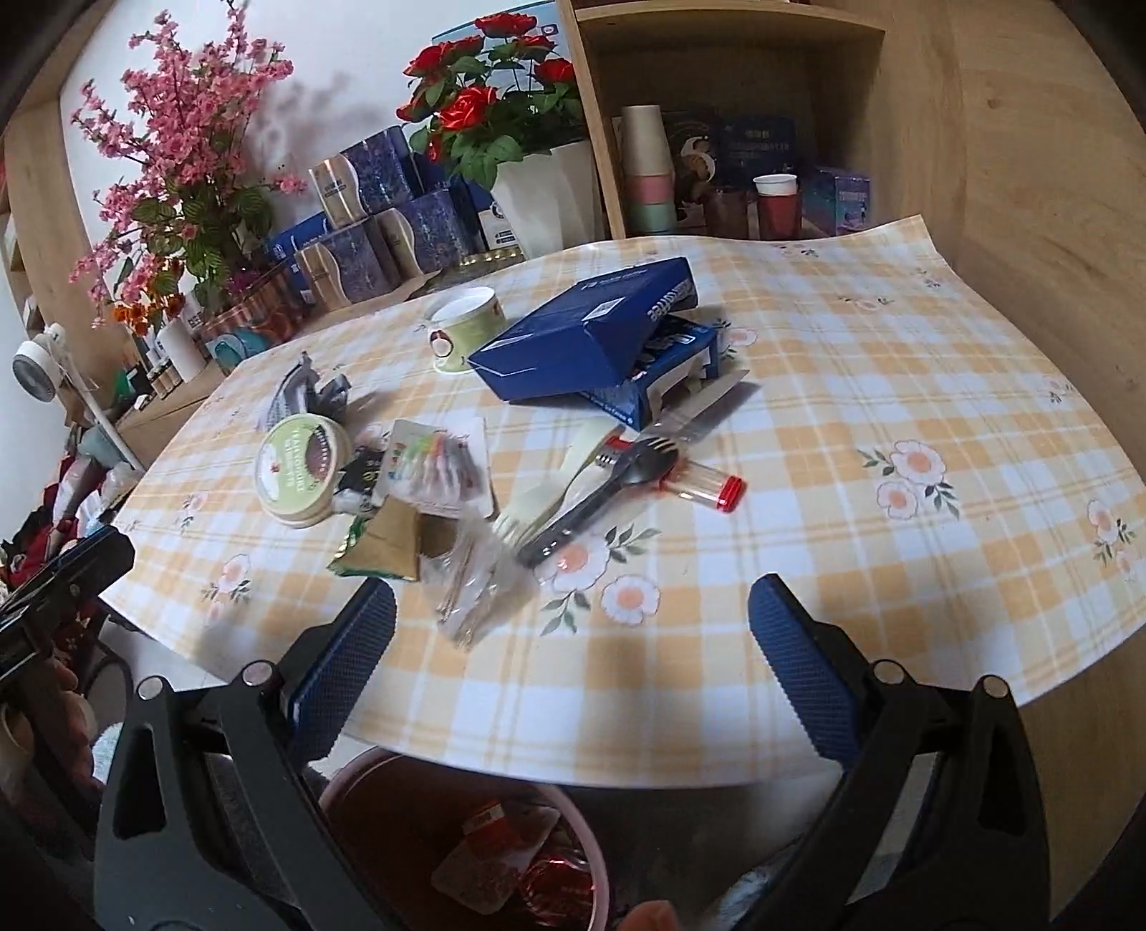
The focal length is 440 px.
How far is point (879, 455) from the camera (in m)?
0.216
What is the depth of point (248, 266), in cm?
85.2
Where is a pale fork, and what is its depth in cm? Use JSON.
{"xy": [555, 487], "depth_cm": 25.5}
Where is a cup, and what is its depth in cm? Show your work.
Position in the image: (465, 329)
Endpoints: (433, 361), (493, 290)
Size in the image = √((493 − 433)² + (361 − 290)²) = 93 px
True size ≈ 8.4 cm
Distance = focal length × true size / size in the image = 440 × 8.4 / 93 = 39.7 cm
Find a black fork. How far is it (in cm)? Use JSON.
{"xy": [609, 494], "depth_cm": 23.1}
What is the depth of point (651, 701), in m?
0.156
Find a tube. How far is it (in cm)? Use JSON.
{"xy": [705, 487], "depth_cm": 22.5}
